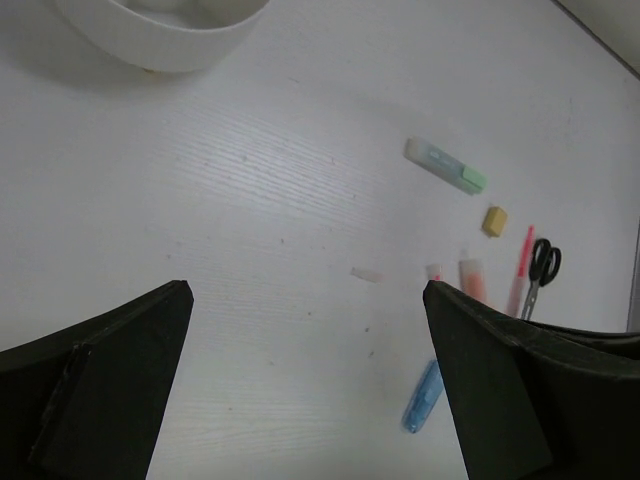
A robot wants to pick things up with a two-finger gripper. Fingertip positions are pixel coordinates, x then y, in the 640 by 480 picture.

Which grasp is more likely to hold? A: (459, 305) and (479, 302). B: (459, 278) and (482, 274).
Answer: B

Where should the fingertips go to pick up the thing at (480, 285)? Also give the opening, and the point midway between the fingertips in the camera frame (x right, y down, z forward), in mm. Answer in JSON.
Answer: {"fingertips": [[456, 279], [485, 272]], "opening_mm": 54, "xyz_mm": [181, 37, 477]}

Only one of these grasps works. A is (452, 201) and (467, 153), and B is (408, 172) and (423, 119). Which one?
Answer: A

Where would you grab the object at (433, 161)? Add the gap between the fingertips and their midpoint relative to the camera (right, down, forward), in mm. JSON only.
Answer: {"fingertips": [[441, 186], [451, 151]], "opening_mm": 45, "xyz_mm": [142, -89, 450]}

